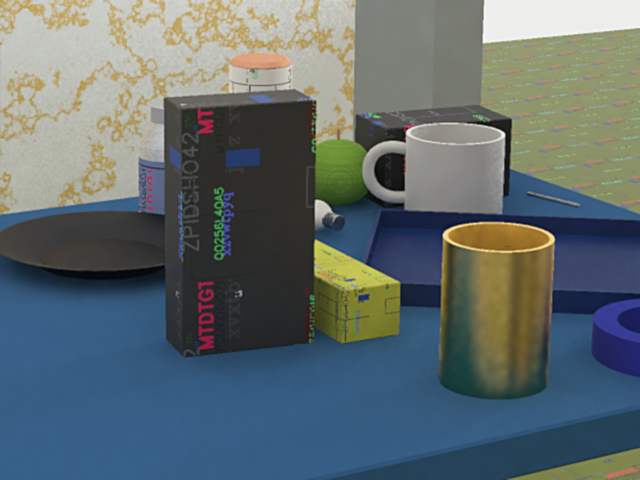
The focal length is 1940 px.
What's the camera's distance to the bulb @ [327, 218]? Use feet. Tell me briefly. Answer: Maybe 5.3 feet.
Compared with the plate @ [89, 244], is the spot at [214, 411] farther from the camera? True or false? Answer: false
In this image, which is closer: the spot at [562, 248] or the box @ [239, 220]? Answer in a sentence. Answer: The box @ [239, 220] is closer.
